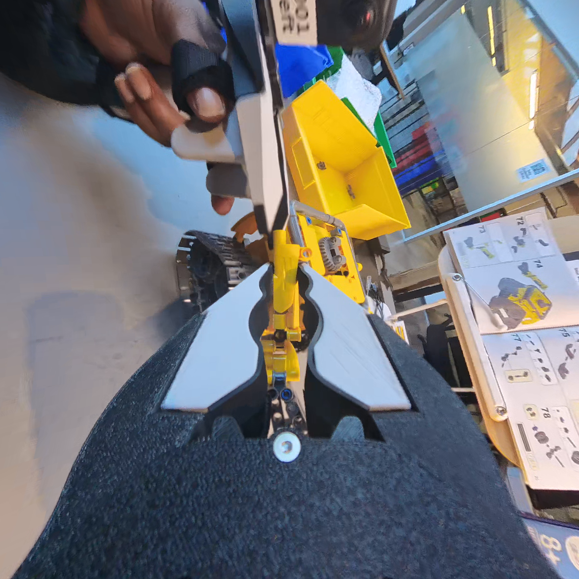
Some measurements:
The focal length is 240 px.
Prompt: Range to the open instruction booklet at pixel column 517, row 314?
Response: About 0.346 m

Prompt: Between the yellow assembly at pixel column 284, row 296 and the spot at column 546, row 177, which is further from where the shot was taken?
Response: The spot at column 546, row 177

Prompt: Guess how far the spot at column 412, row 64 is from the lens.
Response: About 4.663 m

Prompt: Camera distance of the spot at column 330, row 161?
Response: About 0.562 m

